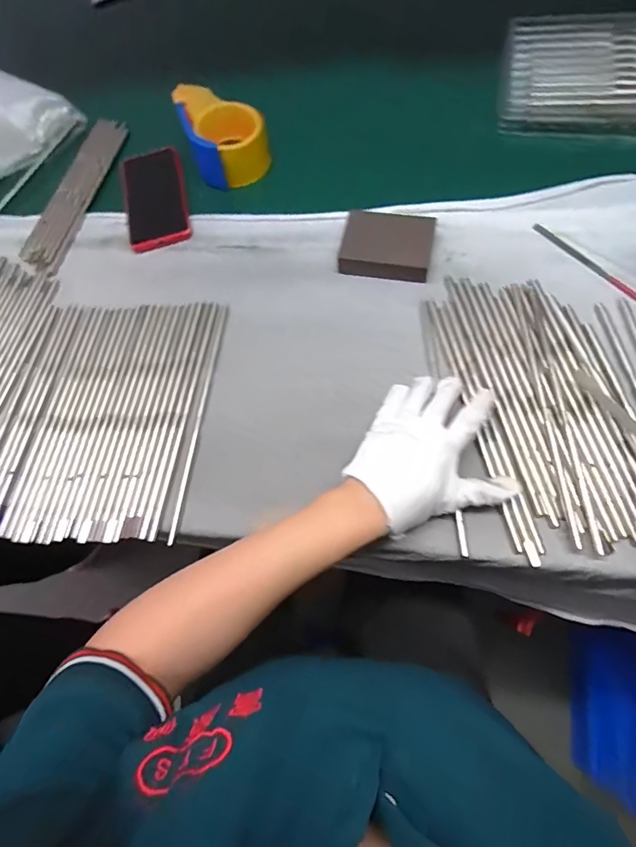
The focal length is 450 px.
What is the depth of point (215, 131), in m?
0.53
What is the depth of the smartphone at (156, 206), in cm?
56.3
